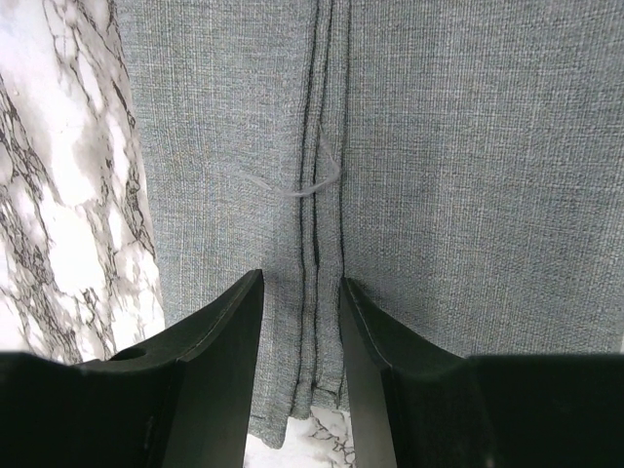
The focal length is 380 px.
How far does the camera sit from the spot at pixel [162, 364]?
a) 175 mm
b) 64 mm
c) 106 mm
b
how far away is the spot at pixel [162, 364] from the spot at pixel [99, 72]
a) 97 mm
b) 150 mm
b
how far away is the spot at pixel [425, 109] from the camera in this shot
a) 186 mm
b) 118 mm
b
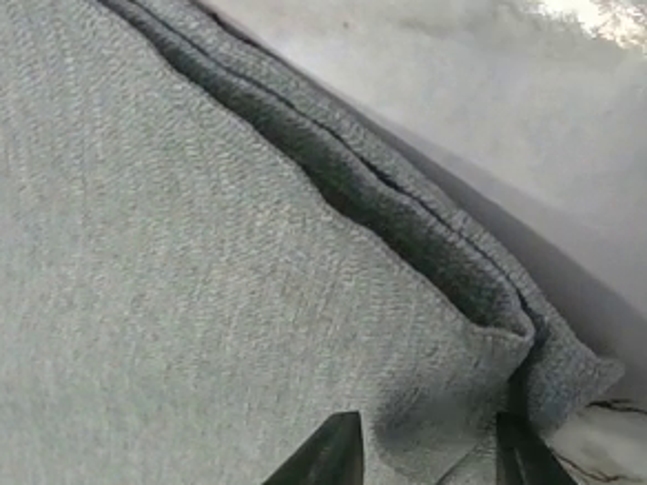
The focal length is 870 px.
How far does the camera sit from the spot at pixel [258, 47]?
a) 92 mm
b) 151 mm
c) 248 mm
b
how far away is the spot at pixel [23, 29] from the spot at pixel [377, 76]
a) 41 mm
b) 81 mm
c) 158 mm
d) 21 mm
b
how far away is the spot at pixel [408, 355] from the camera in this shot
a) 157 mm
b) 261 mm
a
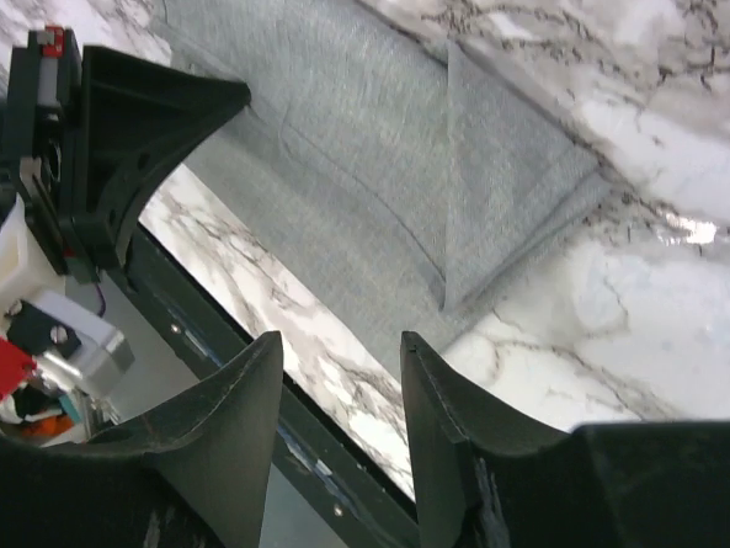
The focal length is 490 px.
How far does the camera sit from the spot at pixel [102, 413]?
a) 894 mm
b) 2271 mm
c) 561 mm
d) 1425 mm
a
how far away is the spot at pixel [280, 533] from the spot at pixel [480, 24]
a) 213 mm
b) 574 mm
c) 130 mm
d) 350 mm
b
how far away is the spot at pixel [608, 158] from the camera in this shot
a) 176 mm
b) 811 mm
c) 1742 mm
d) 377 mm
a
